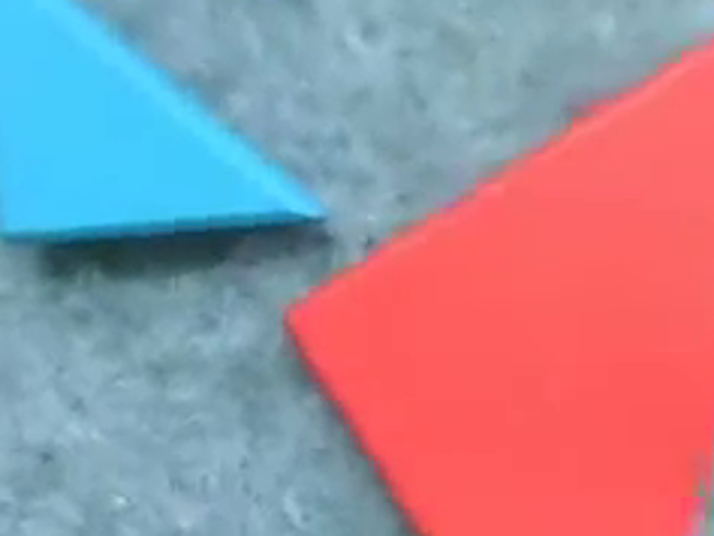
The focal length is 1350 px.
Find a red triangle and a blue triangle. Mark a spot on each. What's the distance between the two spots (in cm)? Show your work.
Red triangle: at (531, 356), depth ≈ 14.5 cm
Blue triangle: at (103, 152), depth ≈ 14.1 cm
Offset in the image plane ≈ 4.9 cm
Depth offset = 14.5 - 14.1 = 0.4 cm
Distance = sqrt(offset in the image plane^2 + depth offset^2) = sqrt(4.9^2 + 0.4^2) = 4.9 cm
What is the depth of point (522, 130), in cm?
14.7
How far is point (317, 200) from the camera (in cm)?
14.9
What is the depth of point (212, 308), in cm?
15.2
